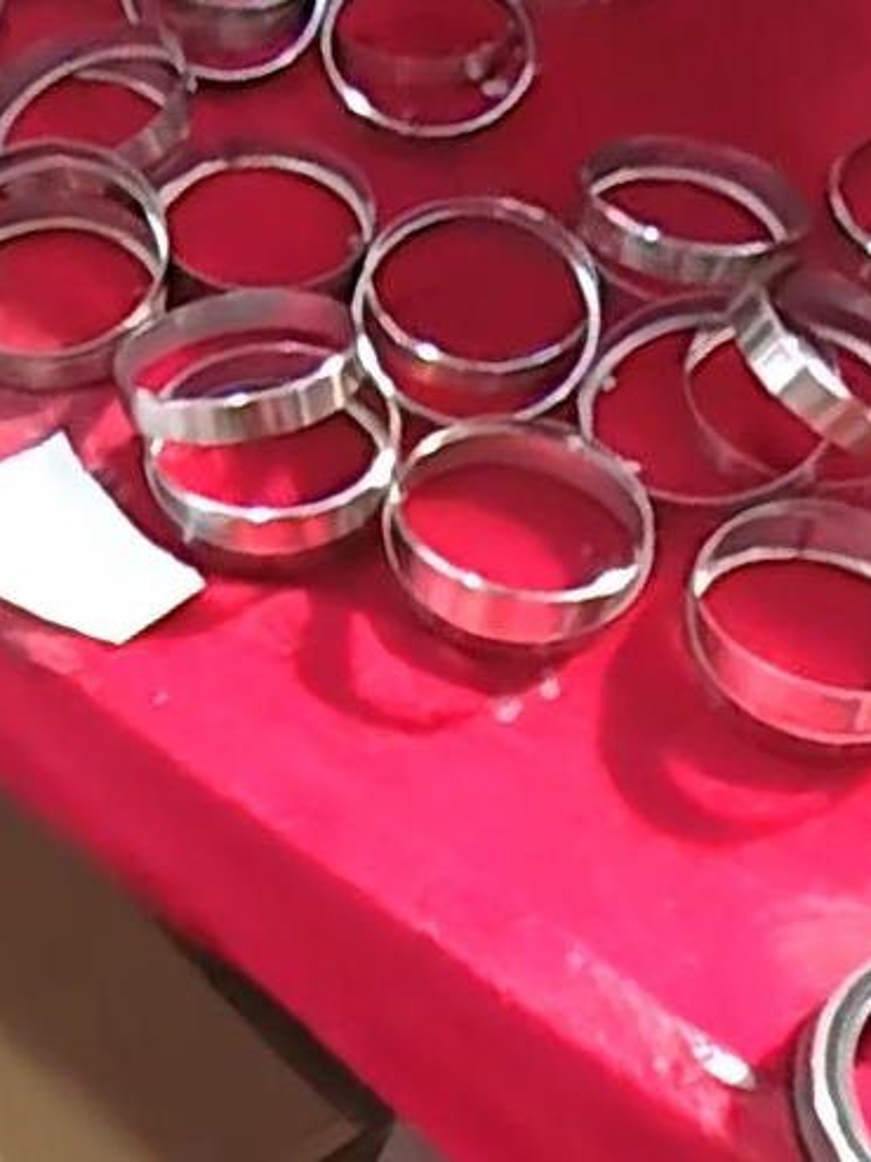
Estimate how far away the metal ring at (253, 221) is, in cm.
52.4
